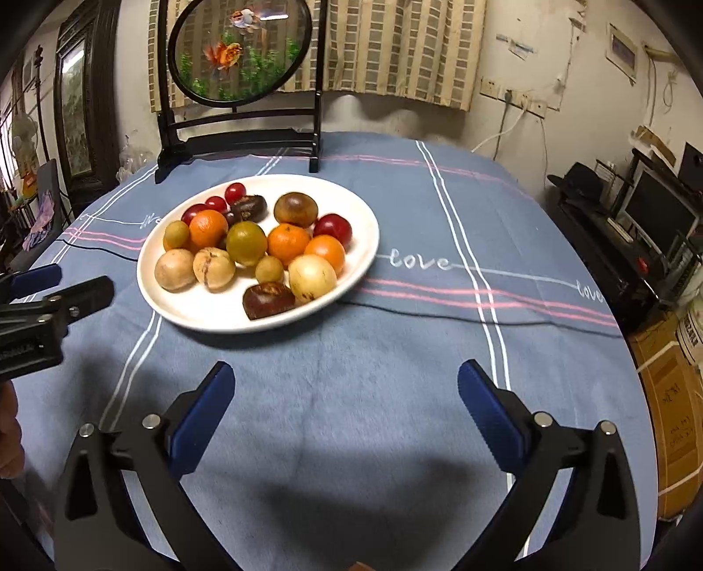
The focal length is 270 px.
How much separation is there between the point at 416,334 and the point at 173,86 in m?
1.376

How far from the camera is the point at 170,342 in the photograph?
0.634 ft

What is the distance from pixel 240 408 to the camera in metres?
0.164

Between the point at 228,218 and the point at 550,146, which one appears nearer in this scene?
the point at 228,218

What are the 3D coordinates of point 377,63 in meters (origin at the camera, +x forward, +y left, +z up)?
(0.732, -0.108, 0.814)

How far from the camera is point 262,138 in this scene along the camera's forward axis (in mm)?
467

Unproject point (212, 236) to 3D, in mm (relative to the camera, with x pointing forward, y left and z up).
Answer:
(237, 132, 50)

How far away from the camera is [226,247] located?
247 mm

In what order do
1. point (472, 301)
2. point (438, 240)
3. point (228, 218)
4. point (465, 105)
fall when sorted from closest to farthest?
point (472, 301) → point (228, 218) → point (438, 240) → point (465, 105)

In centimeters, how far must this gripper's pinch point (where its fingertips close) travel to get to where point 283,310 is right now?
8.1

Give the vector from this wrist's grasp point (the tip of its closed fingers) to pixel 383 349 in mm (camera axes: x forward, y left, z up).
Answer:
(74, -26, -12)

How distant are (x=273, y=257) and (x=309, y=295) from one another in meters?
0.057

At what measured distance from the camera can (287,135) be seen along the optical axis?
46.7 centimetres

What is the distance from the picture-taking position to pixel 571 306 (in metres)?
0.232

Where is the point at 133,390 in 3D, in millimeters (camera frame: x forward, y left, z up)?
(156, 175, -84)

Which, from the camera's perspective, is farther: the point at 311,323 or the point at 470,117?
the point at 470,117

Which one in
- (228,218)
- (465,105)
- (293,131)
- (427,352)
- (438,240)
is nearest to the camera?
(427,352)

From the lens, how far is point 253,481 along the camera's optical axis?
5.04 inches

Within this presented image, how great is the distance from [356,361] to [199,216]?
0.203 meters

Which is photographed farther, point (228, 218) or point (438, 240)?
point (438, 240)

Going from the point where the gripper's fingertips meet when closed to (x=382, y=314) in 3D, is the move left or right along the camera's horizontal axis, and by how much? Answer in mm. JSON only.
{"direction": "right", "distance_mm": 28}

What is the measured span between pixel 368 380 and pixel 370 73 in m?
1.034

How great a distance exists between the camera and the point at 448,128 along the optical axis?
3.089ft

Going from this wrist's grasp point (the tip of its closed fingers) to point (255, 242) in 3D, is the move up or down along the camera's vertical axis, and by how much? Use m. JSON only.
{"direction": "up", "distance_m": 0.075}

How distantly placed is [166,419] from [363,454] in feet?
0.413

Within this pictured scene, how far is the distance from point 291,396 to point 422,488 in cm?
10.9

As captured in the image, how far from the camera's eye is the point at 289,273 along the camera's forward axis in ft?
0.686
